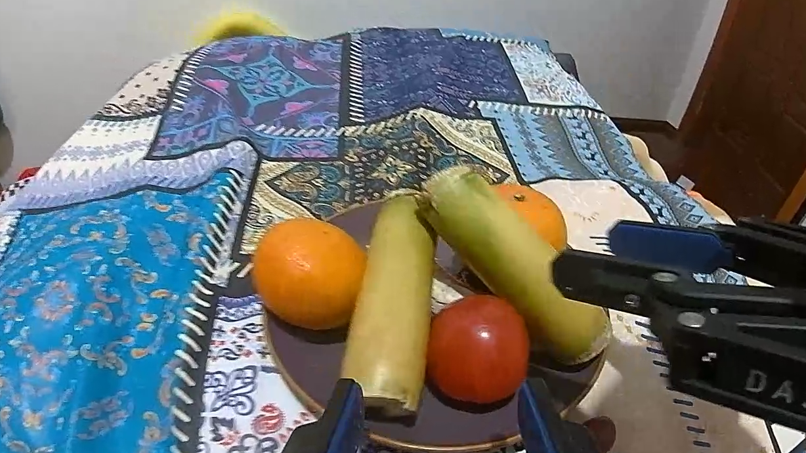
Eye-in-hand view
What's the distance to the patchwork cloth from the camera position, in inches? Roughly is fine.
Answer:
9
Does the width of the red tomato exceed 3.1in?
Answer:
no
